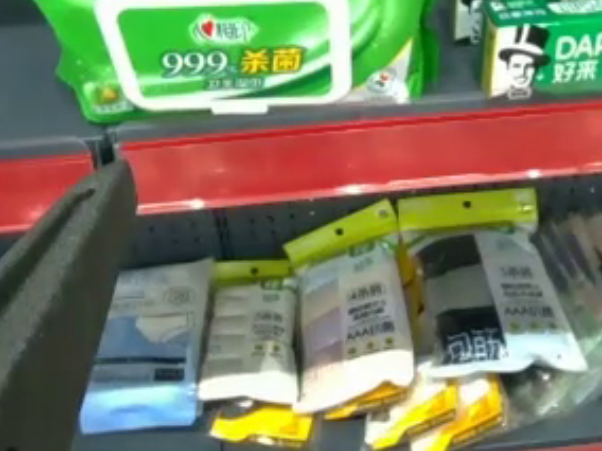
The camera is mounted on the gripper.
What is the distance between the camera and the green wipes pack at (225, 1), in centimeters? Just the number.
31.6
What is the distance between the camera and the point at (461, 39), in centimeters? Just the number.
41.5
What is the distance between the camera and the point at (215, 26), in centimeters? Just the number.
32.4
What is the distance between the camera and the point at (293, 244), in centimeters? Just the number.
83.6
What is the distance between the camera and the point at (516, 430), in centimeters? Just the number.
71.2
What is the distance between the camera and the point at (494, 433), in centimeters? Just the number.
68.6
